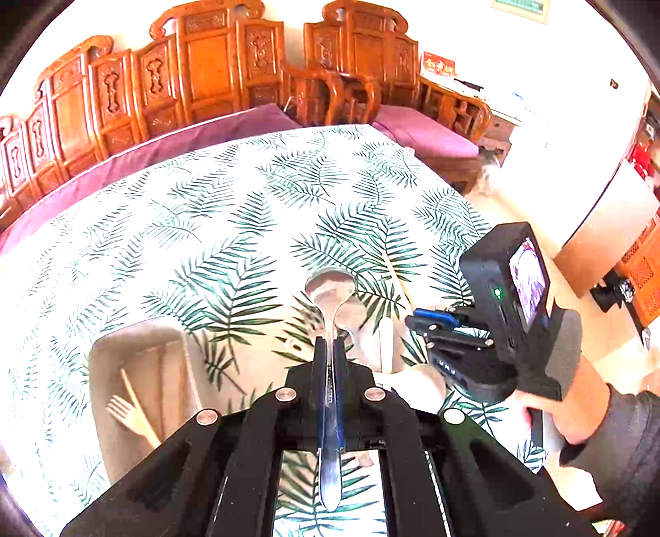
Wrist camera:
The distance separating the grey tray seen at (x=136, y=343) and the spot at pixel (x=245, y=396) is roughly 128 millimeters.
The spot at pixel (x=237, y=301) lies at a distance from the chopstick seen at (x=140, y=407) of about 165 millimeters.
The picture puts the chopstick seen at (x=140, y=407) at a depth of 180 millimeters.
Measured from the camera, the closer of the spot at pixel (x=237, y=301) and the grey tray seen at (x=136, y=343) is the grey tray seen at (x=136, y=343).
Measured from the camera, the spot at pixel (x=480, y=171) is 1326 millimeters away.
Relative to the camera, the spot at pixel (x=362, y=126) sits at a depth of 610 millimeters.
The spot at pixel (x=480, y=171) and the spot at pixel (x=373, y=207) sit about 1436 millimeters from each other.
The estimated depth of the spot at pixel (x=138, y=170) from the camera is 622 millimeters.
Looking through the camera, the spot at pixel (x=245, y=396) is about 213 millimeters away.
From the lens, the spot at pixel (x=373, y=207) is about 386 millimeters away.
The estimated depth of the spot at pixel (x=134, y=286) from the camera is 263 millimeters.
